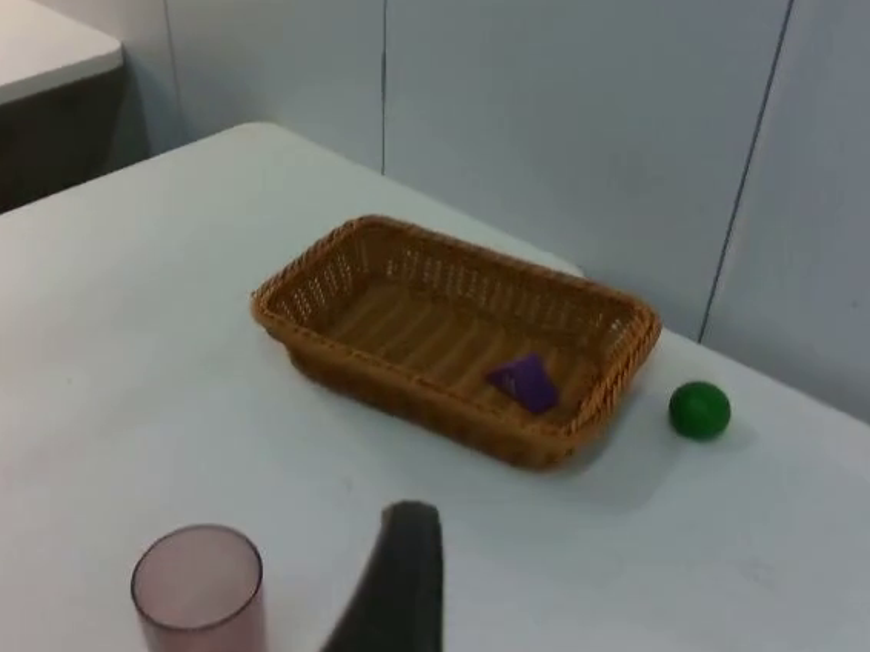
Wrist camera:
Question: Would someone be mistaken to describe the basket near 397,312 as bigger than the purple triangular block near 523,380?
Answer: no

Question: When sorting by increasing size, is it an error if the purple triangular block near 523,380 comes later than the basket near 397,312?
Answer: yes

